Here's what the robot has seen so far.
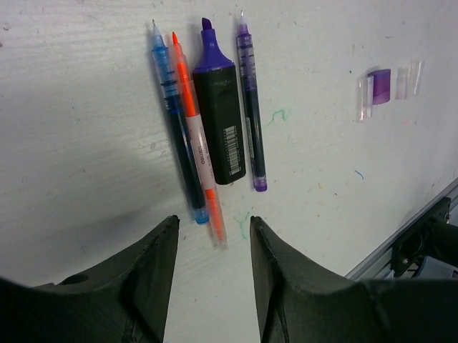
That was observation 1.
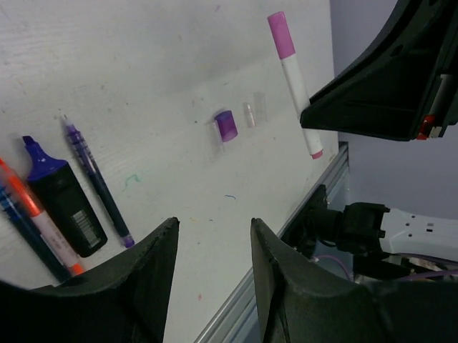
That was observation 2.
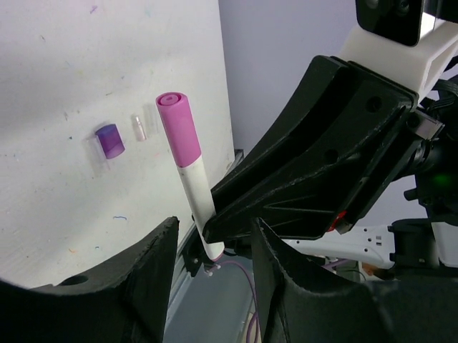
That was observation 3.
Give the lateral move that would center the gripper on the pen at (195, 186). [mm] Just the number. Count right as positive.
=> -10
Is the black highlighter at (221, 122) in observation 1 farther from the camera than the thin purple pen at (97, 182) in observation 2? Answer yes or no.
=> no
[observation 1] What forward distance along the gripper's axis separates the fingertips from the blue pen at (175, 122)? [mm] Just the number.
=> 48
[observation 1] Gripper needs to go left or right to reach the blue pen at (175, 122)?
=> left
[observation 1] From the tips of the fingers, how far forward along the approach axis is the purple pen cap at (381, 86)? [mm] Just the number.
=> 167
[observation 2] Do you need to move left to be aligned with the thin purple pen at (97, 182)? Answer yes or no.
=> yes
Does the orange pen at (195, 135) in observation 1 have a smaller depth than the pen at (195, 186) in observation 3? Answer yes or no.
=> no
